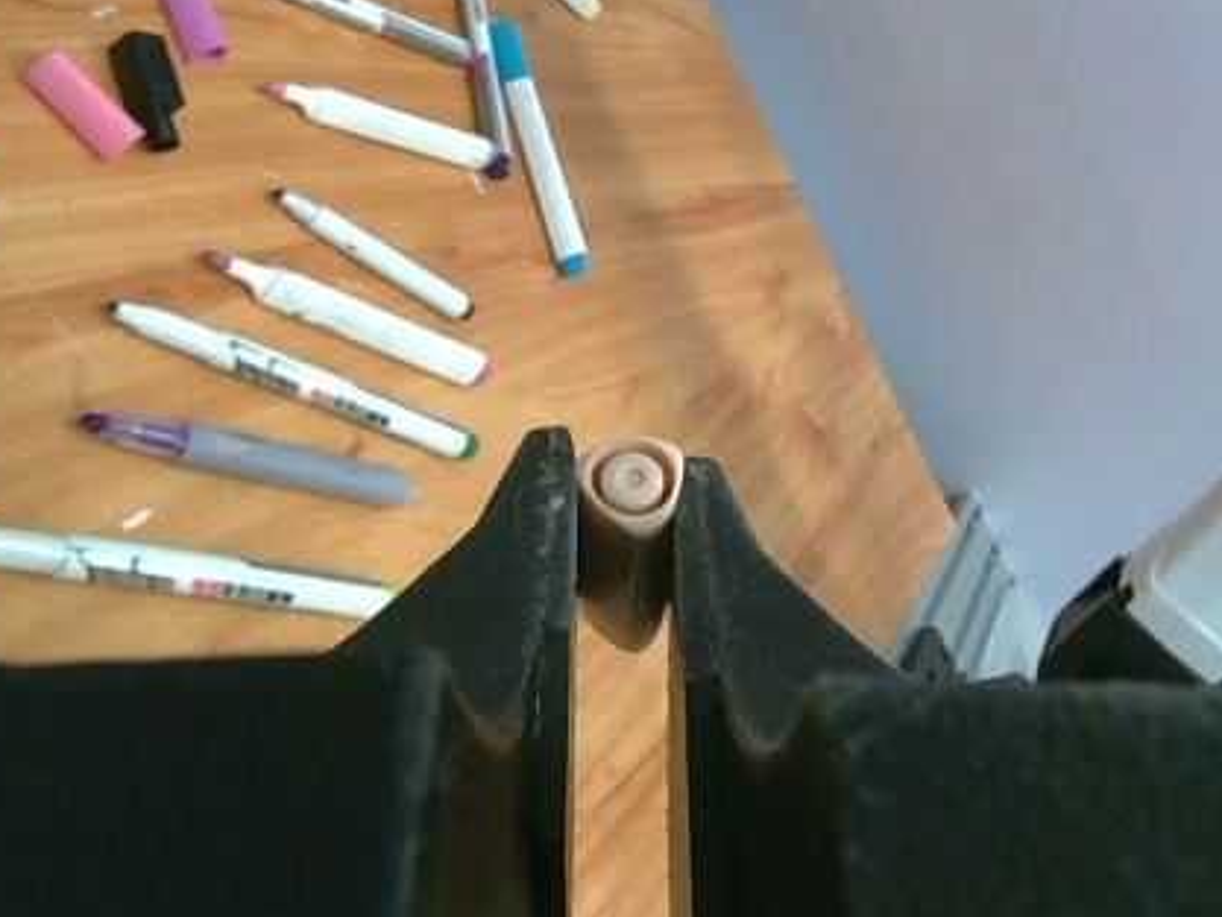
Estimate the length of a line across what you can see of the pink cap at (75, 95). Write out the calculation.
Physical span ≈ 3.0 cm
Edges: (41, 59), (125, 148)
Span in pixels = √((125 - 41)² + (148 - 59)²) = 122 px
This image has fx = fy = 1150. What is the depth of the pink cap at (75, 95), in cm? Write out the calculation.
Depth = focal length × physical span / span in pixels = 1150 × 3.0 / 122 = 28.3 cm
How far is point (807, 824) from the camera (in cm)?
4.0
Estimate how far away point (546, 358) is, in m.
0.448
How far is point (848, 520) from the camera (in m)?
0.636
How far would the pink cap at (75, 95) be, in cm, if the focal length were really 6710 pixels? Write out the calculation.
Depth = focal length × physical span / span in pixels = 6710 × 3.0 / 122 = 165.0 cm
